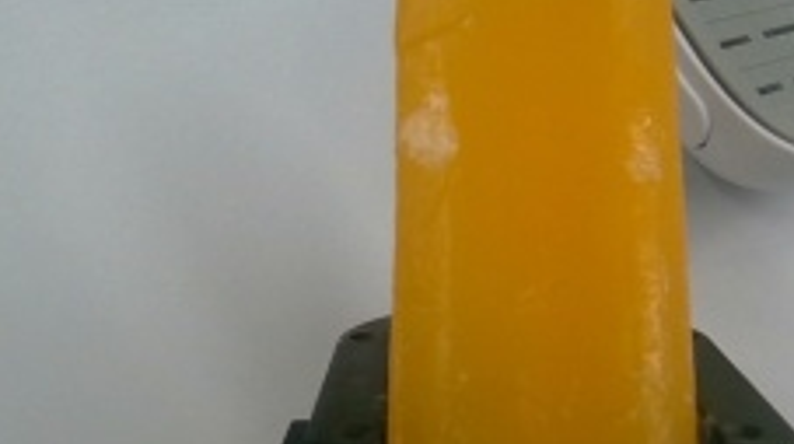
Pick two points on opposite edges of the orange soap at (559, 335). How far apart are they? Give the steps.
Actual span ≈ 3.0 cm
Opposite edges: (393, 338), (687, 333)
Span in pixels = √((687 - 393)² + (338 - 333)²) = 294 px
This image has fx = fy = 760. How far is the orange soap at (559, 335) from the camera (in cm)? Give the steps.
Distance from the camera = focal length × actual span / span in pixels = 760 × 3.0 / 294 = 7.8 cm
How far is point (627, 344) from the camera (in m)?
0.07
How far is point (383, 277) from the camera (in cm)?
22.4
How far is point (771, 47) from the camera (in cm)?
21.5
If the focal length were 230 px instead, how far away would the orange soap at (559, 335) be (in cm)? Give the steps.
Distance from the camera = focal length × actual span / span in pixels = 230 × 3.0 / 294 = 2.3 cm
